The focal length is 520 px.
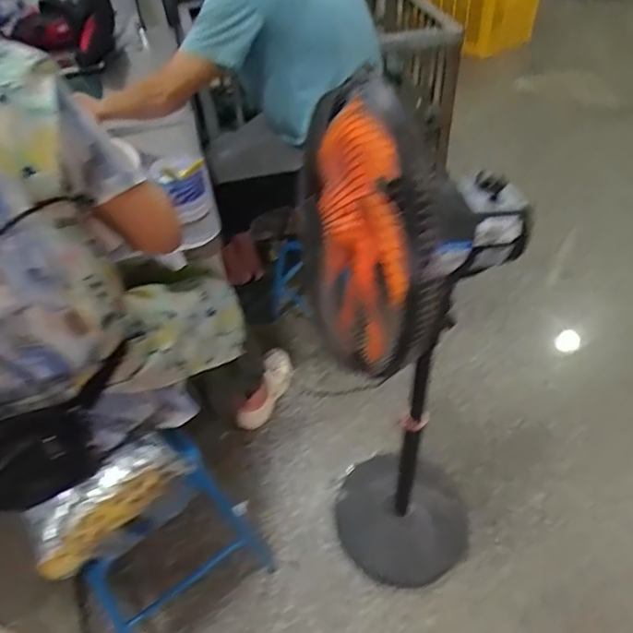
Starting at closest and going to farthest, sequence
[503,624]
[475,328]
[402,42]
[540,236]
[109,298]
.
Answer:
[109,298] < [503,624] < [402,42] < [475,328] < [540,236]

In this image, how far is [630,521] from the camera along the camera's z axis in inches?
50.69

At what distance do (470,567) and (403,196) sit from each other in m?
1.11

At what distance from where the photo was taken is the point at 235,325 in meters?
1.20

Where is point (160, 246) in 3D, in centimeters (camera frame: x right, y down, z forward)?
(-23.4, -10.4, 78.0)

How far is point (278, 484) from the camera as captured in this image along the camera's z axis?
1.45 m

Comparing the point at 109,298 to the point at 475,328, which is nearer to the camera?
the point at 109,298

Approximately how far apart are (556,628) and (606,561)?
208 millimetres

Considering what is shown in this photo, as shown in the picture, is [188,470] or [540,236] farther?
[540,236]

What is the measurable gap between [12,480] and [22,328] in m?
0.23

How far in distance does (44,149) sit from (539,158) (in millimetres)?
1646

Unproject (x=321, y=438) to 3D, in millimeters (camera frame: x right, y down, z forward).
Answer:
(15, 360, 1536)

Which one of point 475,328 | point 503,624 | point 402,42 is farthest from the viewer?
point 475,328

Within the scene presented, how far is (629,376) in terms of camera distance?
5.148ft

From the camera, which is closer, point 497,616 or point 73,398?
point 73,398

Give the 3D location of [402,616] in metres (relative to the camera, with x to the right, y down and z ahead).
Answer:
(0.199, 0.694, 1.207)

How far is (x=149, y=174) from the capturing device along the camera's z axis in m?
0.98

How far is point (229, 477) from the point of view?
1.46 meters

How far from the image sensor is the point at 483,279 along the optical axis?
6.256 feet

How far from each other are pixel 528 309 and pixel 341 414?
0.84 metres

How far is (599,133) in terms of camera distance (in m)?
1.80

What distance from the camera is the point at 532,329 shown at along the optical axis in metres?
1.91

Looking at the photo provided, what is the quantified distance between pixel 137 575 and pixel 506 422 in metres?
1.08
